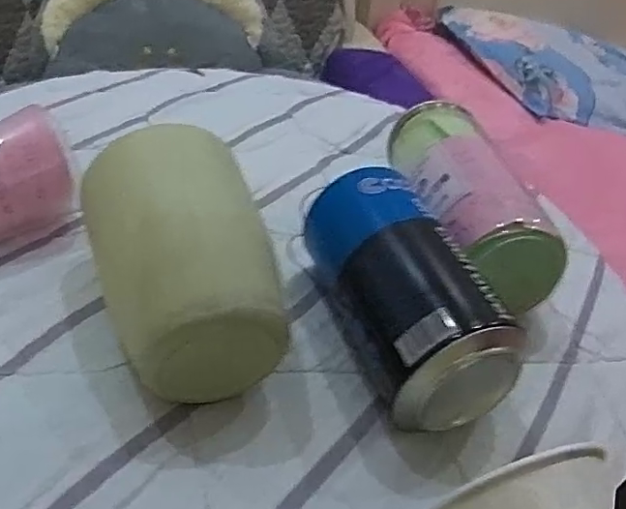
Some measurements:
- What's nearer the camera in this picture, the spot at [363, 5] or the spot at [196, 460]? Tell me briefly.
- the spot at [196, 460]
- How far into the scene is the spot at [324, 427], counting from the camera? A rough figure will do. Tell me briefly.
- Roughly 24 cm from the viewpoint.
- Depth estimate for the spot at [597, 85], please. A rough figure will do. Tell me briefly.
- Depth: 113 cm.
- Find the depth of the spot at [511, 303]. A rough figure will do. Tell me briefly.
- Estimated at 31 cm.
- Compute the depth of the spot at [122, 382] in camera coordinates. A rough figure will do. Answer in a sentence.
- The camera is 23 cm from the spot at [122, 382].
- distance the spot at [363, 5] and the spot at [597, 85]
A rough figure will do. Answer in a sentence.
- I'd say 52 cm.
